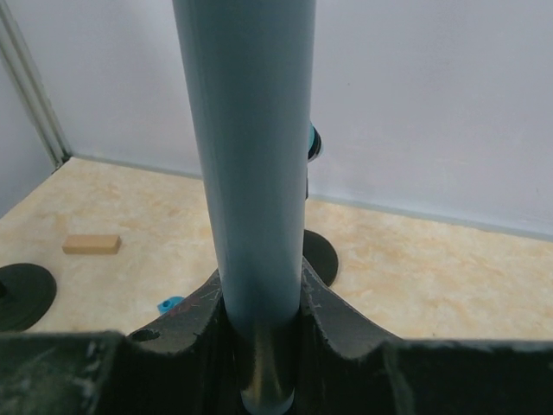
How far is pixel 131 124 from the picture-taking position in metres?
0.663

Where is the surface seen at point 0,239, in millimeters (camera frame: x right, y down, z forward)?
(-414, 49, 555)

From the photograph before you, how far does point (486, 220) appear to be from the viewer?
0.589m

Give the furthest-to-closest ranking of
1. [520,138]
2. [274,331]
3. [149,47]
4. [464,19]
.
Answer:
[149,47], [520,138], [464,19], [274,331]

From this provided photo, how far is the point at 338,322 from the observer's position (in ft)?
0.268

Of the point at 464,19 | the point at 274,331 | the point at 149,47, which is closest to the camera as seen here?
the point at 274,331

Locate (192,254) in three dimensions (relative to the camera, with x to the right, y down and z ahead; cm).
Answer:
(-12.0, 6.7, 53.4)

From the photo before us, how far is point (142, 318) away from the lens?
457 mm

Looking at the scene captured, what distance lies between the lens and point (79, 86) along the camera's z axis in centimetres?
64.2

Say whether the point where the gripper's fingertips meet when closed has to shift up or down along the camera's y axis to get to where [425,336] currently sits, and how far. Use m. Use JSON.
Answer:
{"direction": "down", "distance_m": 0.132}

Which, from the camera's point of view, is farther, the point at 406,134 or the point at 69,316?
the point at 406,134

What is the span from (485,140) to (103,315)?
55.7 centimetres

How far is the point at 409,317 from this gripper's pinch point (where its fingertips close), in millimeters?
370

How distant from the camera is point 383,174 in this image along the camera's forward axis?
592mm

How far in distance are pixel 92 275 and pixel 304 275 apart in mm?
473

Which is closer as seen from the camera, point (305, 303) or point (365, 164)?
point (305, 303)

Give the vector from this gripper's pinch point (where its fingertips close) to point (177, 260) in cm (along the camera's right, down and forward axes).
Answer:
(-13.5, 5.3, 37.6)

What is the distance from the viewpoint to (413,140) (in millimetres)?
544

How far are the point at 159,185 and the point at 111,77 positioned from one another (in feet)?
0.631

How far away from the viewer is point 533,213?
56.6 centimetres

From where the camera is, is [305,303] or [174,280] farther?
[174,280]

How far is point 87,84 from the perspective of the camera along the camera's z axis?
0.633m

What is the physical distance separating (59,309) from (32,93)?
409mm

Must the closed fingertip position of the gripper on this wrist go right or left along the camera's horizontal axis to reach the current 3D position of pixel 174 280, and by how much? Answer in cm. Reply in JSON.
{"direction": "left", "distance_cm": 13.2}

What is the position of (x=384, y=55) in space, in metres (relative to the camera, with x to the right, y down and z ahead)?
(0.141, -0.196, 0.483)

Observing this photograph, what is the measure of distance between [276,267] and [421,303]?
0.449 m

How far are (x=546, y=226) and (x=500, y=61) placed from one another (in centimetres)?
27.8
